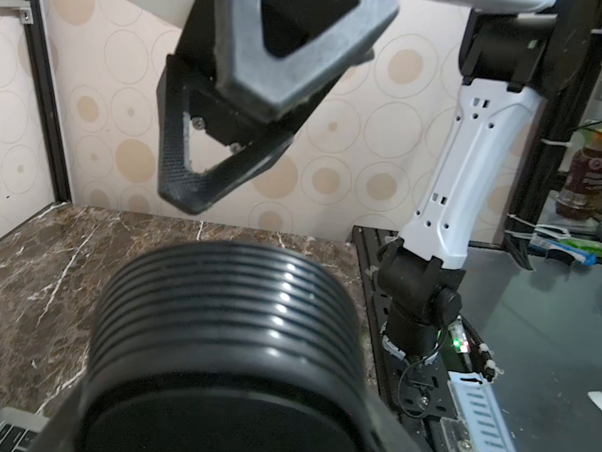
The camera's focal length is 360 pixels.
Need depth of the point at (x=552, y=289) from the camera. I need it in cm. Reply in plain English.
In camera coordinates, the point at (x=552, y=289) has a depth of 72.6 centimetres.
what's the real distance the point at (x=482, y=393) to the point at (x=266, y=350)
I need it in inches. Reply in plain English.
As the crow flies, the point at (x=482, y=393) to the point at (x=266, y=350) is 21.0 inches.
